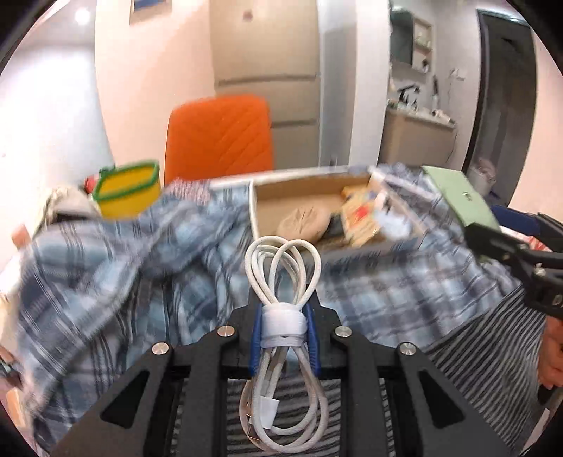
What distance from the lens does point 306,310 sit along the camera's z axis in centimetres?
9.8

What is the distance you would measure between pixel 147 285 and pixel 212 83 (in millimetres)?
1467

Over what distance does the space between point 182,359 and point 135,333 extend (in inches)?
5.67

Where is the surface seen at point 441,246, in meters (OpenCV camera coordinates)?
(0.266, 0.019, 0.286)

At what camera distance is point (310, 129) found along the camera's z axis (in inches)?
40.97

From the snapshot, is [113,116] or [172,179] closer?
[172,179]

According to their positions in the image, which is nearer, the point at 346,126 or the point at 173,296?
the point at 173,296

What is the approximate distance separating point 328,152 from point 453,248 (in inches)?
56.51

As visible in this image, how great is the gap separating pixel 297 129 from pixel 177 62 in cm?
98.9

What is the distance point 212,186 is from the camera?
1.454 feet

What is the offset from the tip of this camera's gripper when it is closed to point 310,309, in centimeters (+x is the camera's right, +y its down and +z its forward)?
(1.4, 0.0, -3.4)

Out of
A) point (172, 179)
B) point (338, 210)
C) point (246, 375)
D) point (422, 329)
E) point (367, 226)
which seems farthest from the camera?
point (172, 179)

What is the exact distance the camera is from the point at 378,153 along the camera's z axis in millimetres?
1290

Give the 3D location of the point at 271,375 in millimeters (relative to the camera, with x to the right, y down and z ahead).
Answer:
(-4, 67, 87)

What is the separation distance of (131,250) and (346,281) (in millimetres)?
246

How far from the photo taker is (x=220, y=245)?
301 millimetres

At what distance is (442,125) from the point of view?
3.875ft

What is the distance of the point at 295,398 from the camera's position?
0.149 m

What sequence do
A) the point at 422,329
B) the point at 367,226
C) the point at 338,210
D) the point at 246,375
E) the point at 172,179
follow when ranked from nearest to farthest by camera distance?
the point at 246,375 < the point at 422,329 < the point at 367,226 < the point at 338,210 < the point at 172,179

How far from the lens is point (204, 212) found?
1.153 ft

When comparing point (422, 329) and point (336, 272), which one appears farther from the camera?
point (336, 272)

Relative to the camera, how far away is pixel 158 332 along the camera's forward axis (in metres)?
0.170

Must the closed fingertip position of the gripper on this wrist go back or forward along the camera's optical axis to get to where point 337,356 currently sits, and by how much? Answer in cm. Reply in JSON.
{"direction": "back", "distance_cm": 6.2}

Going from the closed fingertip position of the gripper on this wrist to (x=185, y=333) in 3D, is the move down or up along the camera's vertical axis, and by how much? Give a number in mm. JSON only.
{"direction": "down", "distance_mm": 64}

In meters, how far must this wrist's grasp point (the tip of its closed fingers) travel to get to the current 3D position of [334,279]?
0.149

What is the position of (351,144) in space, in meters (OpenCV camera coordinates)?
(0.445, -0.566, 1.218)

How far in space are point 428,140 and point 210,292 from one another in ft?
5.830
